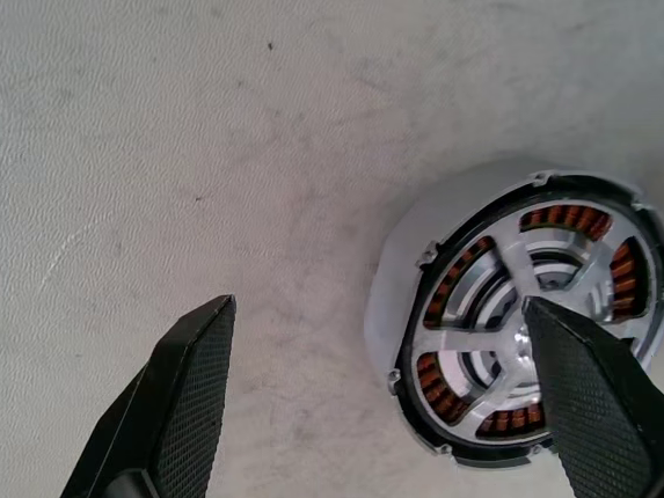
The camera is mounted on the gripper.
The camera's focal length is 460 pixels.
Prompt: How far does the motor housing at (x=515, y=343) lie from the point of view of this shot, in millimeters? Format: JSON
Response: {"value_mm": 125}

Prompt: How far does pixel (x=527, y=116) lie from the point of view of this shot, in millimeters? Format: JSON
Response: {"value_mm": 135}

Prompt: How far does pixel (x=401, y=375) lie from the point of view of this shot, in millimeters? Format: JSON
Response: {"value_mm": 124}

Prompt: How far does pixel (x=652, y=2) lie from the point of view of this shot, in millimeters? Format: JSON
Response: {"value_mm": 136}

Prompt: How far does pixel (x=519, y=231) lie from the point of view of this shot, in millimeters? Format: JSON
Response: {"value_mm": 121}

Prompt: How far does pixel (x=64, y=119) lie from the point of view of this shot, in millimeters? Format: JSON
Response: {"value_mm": 105}

